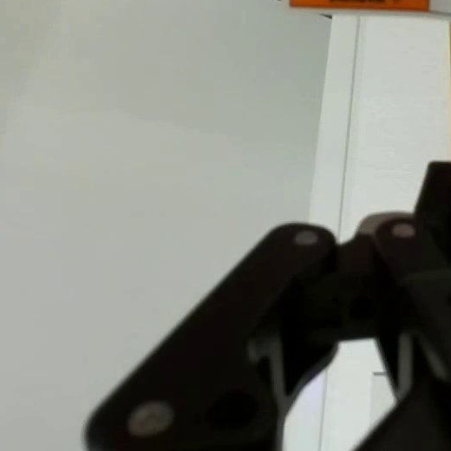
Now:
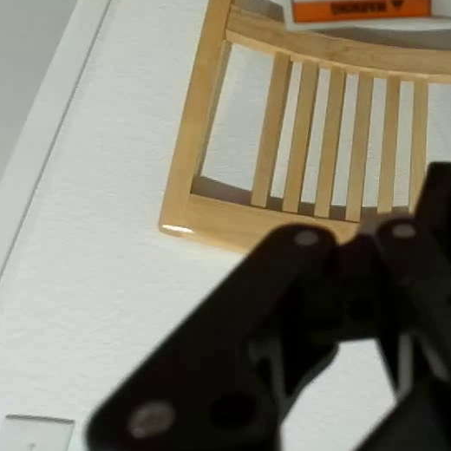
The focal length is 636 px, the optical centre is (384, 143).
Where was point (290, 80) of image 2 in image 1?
out of view
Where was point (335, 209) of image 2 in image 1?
out of view
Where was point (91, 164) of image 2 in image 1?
[383, 148]
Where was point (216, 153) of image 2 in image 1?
out of view
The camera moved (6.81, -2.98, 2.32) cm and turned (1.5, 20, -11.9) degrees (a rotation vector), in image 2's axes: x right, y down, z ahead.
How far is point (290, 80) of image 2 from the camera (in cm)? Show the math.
In image 1: out of view, so can't triangulate
Estimated depth ≈ 99.7 cm
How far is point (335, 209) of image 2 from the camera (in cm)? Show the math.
In image 1: out of view, so can't triangulate
Estimated depth ≈ 91.6 cm
